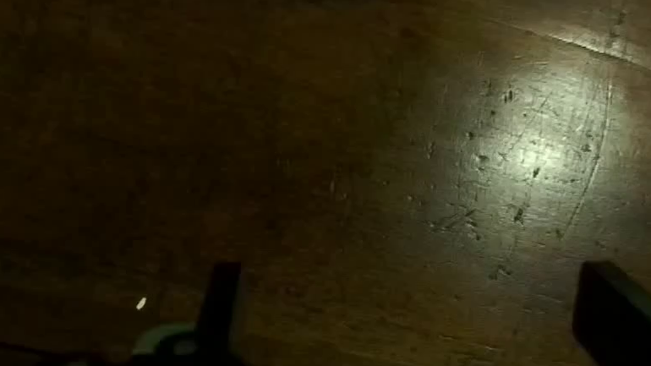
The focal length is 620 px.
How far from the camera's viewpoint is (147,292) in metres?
0.39

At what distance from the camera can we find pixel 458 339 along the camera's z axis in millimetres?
423

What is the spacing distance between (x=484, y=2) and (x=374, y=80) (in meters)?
0.09

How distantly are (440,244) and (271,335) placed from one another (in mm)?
127

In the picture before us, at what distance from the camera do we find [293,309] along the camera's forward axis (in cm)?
40.4

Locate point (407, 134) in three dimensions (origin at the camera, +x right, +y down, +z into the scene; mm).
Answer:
(51, -30, 398)

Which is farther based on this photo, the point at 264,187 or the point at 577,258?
the point at 577,258

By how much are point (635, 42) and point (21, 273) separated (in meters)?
0.42

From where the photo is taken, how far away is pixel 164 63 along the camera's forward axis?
0.37 meters

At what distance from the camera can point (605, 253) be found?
42.9 centimetres

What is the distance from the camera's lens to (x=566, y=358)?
434 millimetres

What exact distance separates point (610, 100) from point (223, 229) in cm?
26.5

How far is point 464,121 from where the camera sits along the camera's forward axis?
1.320ft

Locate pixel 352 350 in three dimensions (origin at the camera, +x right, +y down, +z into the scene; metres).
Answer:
(0.018, 0.113, 0.414)

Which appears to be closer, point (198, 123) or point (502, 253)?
point (198, 123)

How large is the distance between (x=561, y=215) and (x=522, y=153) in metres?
0.05

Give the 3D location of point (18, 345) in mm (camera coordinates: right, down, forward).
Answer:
(-196, 104, 384)

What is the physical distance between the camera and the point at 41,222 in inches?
14.76

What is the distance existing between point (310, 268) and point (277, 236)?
3.1 cm

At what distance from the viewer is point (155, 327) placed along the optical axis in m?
0.39
